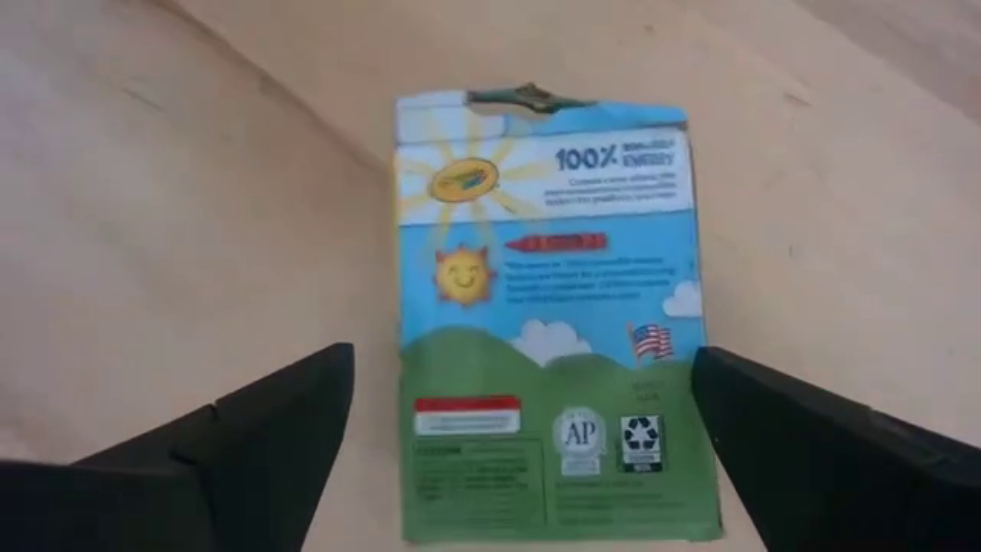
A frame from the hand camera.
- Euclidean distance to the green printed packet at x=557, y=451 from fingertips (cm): 2.2
